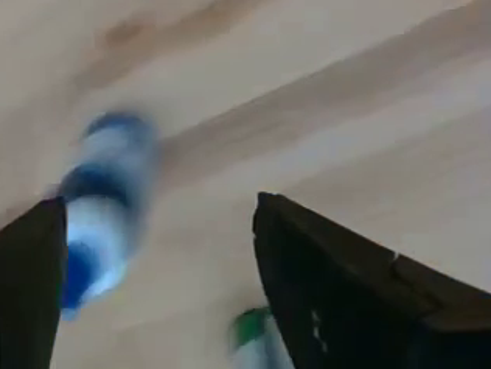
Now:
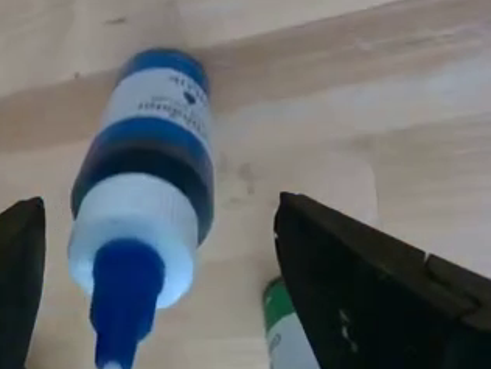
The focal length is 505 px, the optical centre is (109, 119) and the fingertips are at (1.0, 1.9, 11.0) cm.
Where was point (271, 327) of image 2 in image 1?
[234, 353]
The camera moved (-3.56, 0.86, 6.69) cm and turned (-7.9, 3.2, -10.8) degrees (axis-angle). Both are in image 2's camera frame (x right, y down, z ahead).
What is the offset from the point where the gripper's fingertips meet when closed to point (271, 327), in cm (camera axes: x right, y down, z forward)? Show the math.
Same point in image 1: (234, 353)
Lens distortion: small
Without the rotation = (234, 353) rotated by (7.9, -3.2, 10.8) degrees = (162, 287)
Shift in x = 162 − 271 = -109 px
Pixels from centre = 162 − 109 = 53 px
Depth = (focal length × move right − pixels from centre × move ahead) ÷ shift = (505 × (-3.56) − 53 × 6.69) ÷ (-109) = (-1797.8 − 354.57) ÷ (-109) = -2152.37 ÷ (-109) = 19.7 cm
Right of the camera = (x − centre x) × depth ÷ focal length = (271 − 109) × 19.7 ÷ 505 = 6.3 cm
Down from the camera = (y − centre y) × depth ÷ focal length = (327 − 119) × 19.7 ÷ 505 = 8.1 cm
From the fingertips = (right, down, depth) − fingertips = (6.3, 8.1, 19.7) − (1.0, 1.9, 11.0) = (5.3, 6.2, 8.7) cm
If I closed now, would that point be between the fingertips? no
